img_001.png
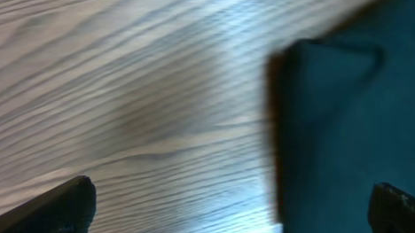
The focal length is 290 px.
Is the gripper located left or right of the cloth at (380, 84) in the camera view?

Left.

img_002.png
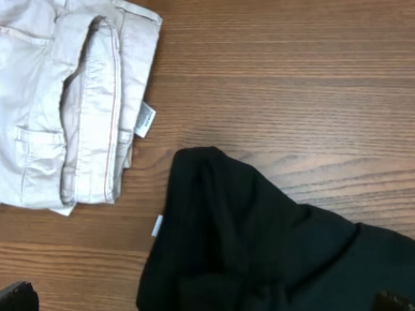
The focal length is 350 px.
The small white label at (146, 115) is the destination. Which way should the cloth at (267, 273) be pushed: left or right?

Left.

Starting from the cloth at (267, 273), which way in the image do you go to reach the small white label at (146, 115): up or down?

Up.

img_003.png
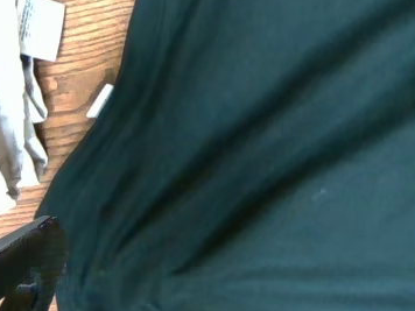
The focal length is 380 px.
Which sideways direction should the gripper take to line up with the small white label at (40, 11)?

Left.

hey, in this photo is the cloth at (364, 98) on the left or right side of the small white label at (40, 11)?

Right.

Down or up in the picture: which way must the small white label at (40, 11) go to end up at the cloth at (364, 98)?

Down.

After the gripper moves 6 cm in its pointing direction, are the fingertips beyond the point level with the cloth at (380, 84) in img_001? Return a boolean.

False

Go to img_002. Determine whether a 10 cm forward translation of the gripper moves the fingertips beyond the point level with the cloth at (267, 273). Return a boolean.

False

